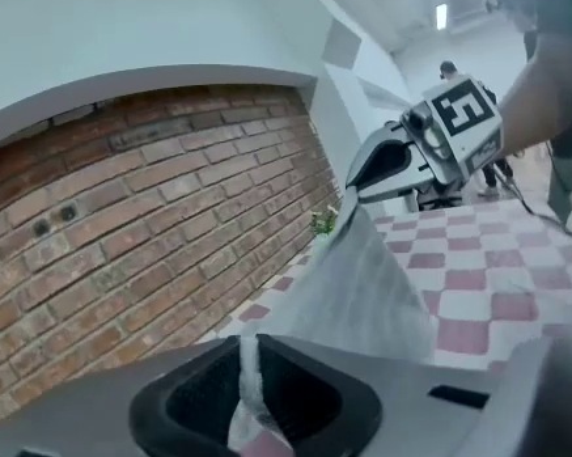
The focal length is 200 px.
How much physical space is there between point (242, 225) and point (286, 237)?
0.631ft

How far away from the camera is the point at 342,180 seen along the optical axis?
3.427ft

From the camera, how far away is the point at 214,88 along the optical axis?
0.590m

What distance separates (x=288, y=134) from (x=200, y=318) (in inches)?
31.41

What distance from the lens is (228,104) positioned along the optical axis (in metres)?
0.628

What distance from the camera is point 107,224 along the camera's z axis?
341mm

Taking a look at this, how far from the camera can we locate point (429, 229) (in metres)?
0.543

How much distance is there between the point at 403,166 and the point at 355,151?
789 mm

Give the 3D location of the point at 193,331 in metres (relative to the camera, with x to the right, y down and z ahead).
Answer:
(-0.242, 0.283, 0.453)

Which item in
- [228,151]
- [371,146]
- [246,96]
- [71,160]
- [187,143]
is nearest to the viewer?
[371,146]

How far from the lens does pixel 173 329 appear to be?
0.418 m

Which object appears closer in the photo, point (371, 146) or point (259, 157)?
point (371, 146)

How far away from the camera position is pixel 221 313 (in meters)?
0.522

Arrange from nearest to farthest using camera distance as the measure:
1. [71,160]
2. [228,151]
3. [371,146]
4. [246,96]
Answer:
[371,146], [71,160], [228,151], [246,96]

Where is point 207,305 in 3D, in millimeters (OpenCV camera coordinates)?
(-213, 217, 495)

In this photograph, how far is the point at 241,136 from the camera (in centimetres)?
65.1

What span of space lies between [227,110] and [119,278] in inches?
24.86

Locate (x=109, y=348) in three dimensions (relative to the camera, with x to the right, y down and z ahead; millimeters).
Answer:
(-397, 286, 297)

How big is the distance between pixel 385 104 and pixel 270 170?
2532mm

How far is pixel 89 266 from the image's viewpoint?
301 mm

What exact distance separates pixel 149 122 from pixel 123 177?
0.601 feet

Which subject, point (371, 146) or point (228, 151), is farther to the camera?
point (228, 151)

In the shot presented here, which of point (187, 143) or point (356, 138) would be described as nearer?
point (187, 143)
